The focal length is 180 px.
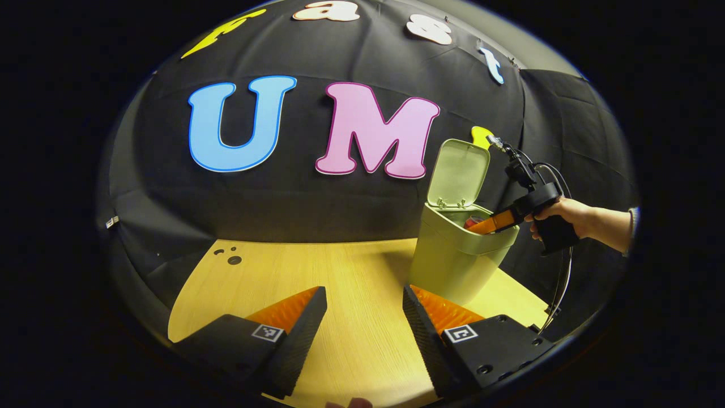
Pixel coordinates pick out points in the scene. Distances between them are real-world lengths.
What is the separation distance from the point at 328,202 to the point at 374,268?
28.0 cm

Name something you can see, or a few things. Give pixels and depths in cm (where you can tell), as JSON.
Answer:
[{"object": "table", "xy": [317, 266], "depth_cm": 53.3}, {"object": "can", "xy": [474, 221]}]

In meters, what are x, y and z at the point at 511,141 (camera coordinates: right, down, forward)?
(0.788, -0.393, 0.666)

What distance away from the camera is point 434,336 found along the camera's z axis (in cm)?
6.6

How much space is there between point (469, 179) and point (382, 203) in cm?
29.6

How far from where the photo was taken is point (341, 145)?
1.519 feet

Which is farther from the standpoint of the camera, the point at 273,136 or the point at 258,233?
the point at 258,233

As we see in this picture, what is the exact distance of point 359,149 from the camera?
0.482 metres

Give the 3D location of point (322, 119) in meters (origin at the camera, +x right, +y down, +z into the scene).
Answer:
(-0.106, -0.259, 0.414)

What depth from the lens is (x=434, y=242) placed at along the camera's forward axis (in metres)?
0.378

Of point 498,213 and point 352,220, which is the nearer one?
point 498,213

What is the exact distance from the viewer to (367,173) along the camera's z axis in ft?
1.746

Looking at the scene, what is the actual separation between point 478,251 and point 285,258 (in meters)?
0.556

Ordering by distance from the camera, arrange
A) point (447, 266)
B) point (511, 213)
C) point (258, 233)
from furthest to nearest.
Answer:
point (258, 233) → point (447, 266) → point (511, 213)

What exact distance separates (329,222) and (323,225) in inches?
0.94

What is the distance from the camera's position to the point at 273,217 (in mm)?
527

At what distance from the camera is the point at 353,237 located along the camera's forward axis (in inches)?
25.36

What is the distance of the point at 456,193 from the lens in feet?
1.501
